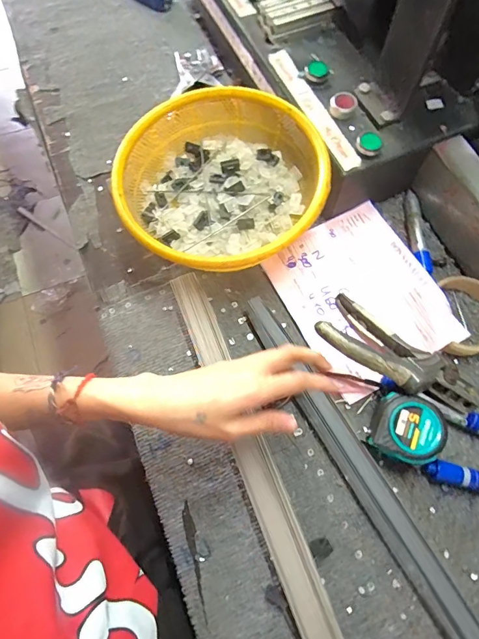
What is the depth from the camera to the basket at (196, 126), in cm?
46.0
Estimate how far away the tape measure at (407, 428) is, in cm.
38.4
